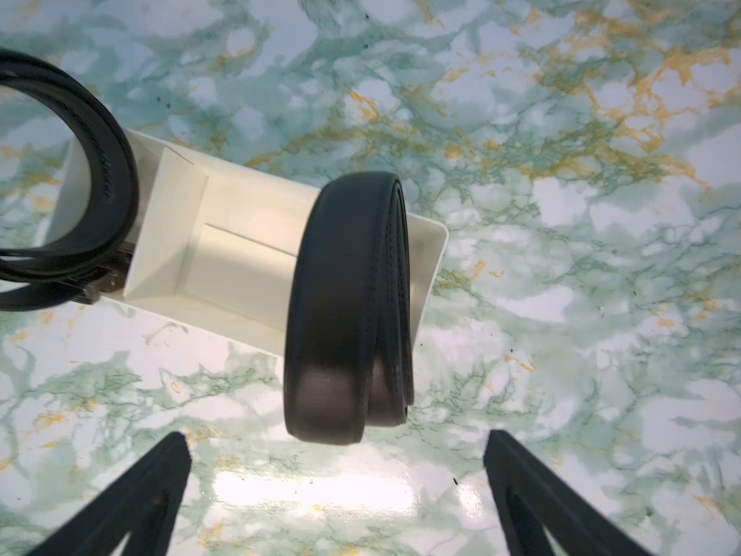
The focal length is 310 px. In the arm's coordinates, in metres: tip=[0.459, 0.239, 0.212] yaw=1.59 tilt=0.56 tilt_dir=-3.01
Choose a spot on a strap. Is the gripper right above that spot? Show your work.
Strap: at (347, 350)
Where the gripper would land: (335, 413)
Error right in the image ≈ 0.004 m
Error up in the image ≈ 0.025 m
Image right, in the arm's axes = (cos(yaw), sin(yaw)) = (cos(1.59), sin(1.59)) = (-0.019, 1.000)
Image up, in the arm's axes = (-sin(yaw), cos(yaw)) = (-1.000, -0.019)
Move = error right · image right + error up · image up = 0.004 · (-0.019, 1.000) + 0.025 · (-1.000, -0.019) = (-0.025, 0.004) m
New position = tip + move = (0.459, 0.239) + (-0.025, 0.004) = (0.434, 0.243) m
Distance to move = √((-0.025)² + 0.004²) = 0.025 m
Lined up (within 0.02 m)? 0.025 ≥ 0.02, so no
